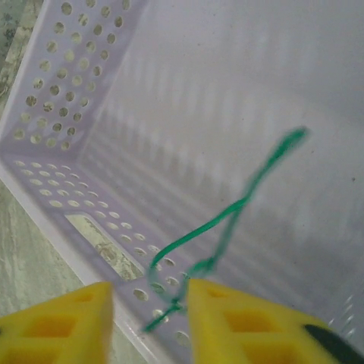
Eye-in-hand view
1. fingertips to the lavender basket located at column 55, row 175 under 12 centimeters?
no
